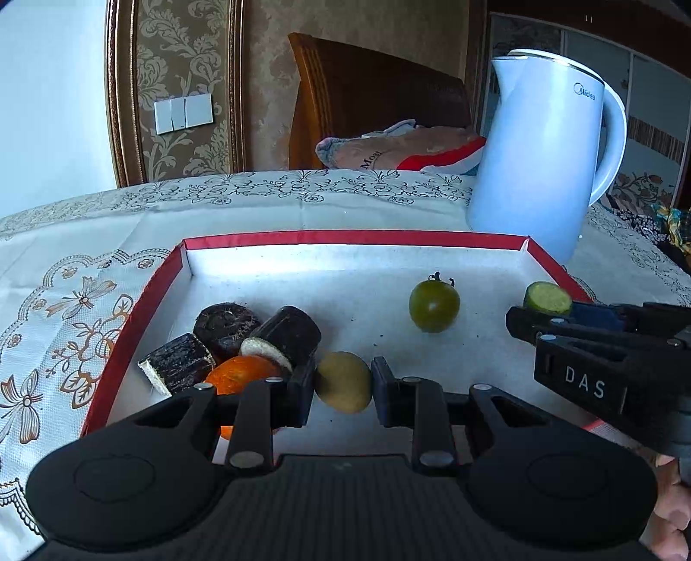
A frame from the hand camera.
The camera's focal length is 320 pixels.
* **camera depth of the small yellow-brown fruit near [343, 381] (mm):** 136
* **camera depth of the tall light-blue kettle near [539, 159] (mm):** 270
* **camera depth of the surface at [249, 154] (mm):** 998
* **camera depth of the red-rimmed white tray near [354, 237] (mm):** 259
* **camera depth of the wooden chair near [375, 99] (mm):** 1231
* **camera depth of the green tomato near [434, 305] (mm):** 200
